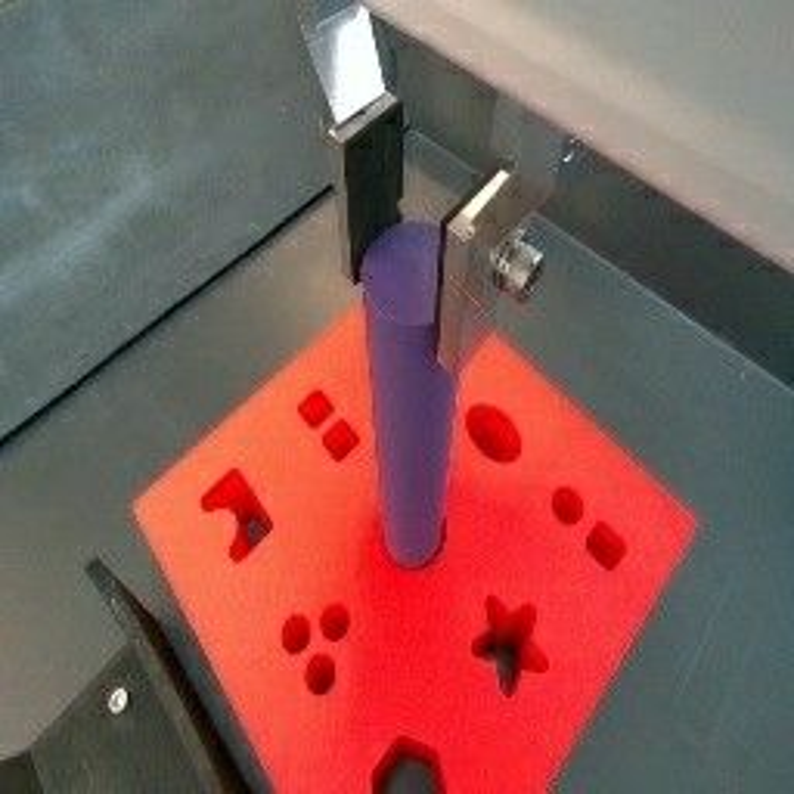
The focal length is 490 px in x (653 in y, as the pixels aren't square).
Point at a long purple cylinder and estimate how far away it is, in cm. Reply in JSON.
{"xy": [410, 392], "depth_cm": 15.5}
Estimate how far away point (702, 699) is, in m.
0.271
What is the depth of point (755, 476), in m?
0.334
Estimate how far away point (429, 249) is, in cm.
14.6
